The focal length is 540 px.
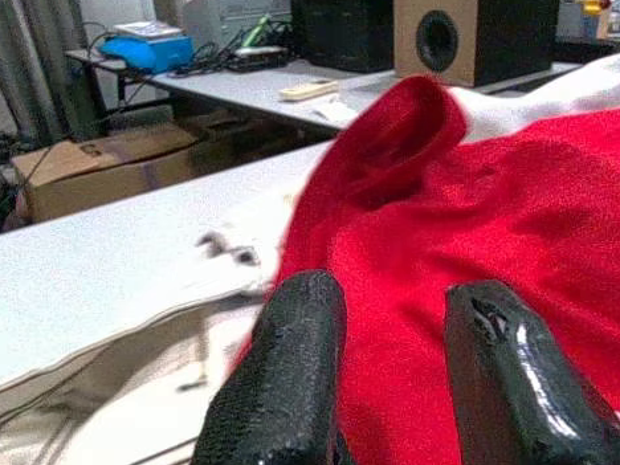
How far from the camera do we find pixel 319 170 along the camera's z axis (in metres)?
0.252

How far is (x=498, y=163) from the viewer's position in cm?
27.6

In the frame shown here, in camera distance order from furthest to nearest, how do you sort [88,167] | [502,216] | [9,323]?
[88,167], [9,323], [502,216]

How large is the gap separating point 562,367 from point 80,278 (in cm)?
48.2

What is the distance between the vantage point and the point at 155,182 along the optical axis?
127.8 centimetres

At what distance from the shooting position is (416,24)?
1016 mm

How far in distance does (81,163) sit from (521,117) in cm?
110.1

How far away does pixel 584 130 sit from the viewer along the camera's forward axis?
1.041 feet

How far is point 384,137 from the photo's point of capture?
0.254 m

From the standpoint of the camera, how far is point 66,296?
1.513 feet

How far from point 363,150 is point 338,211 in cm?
3.1

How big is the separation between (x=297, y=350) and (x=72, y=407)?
8.96 inches

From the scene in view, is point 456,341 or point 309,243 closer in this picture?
point 456,341

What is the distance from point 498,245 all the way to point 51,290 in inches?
15.37

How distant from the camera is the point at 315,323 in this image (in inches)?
2.96

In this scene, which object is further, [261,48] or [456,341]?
[261,48]

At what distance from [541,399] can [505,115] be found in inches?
12.89

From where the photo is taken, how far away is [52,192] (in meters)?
1.152

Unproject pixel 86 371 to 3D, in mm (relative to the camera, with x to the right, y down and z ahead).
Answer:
(-104, 65, 251)

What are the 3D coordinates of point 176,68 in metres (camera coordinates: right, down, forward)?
(-0.320, -0.392, 1.327)

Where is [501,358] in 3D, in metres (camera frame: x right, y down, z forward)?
(0.026, 0.017, 0.069)

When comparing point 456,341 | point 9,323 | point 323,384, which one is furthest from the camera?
point 9,323
